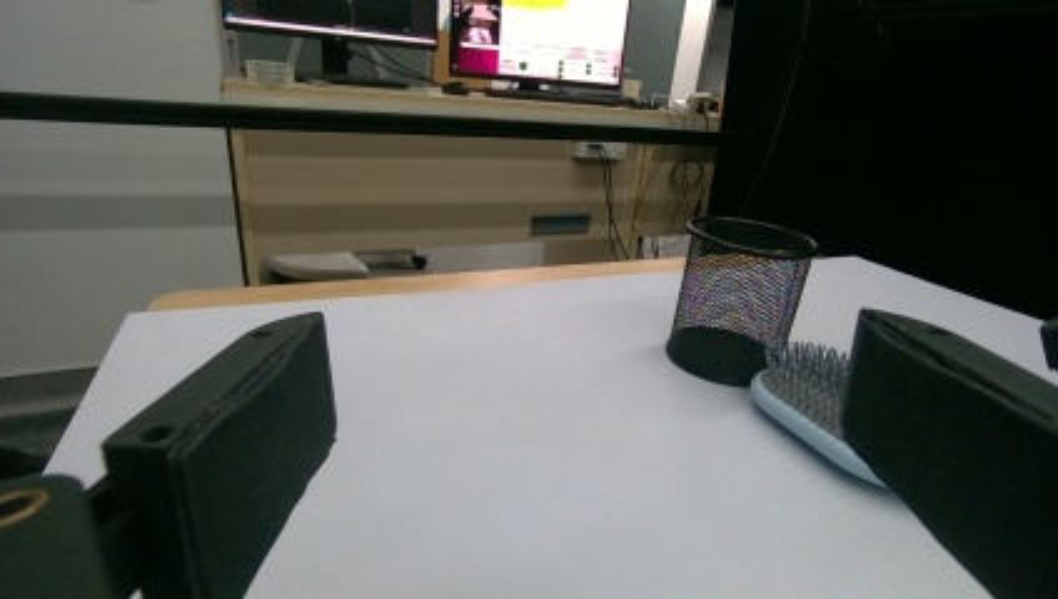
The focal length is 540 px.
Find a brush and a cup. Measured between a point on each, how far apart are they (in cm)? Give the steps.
Brush: at (799, 388), depth ≈ 33.1 cm
Cup: at (752, 255), depth ≈ 33.3 cm
Offset across the image ≈ 8.7 cm
Depth offset = 33.3 − 33.1 = 0.2 cm
Distance = √(offset across the image² + depth offset²) = √(8.7² + 0.2²) = 8.7 cm
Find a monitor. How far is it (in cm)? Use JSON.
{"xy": [530, 43], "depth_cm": 177.5}
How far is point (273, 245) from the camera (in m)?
1.409
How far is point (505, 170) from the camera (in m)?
1.580
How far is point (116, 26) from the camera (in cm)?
110.3
